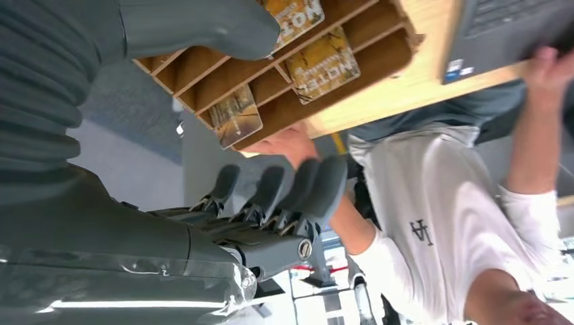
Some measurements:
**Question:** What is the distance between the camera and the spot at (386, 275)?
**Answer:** 26.5 in.

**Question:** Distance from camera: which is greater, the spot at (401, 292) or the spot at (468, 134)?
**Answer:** The spot at (468, 134).

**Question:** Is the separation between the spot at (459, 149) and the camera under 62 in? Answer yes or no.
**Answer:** Yes.

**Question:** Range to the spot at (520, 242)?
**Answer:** 25.3 in.

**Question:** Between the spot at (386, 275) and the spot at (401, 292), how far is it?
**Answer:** 2.0 in.

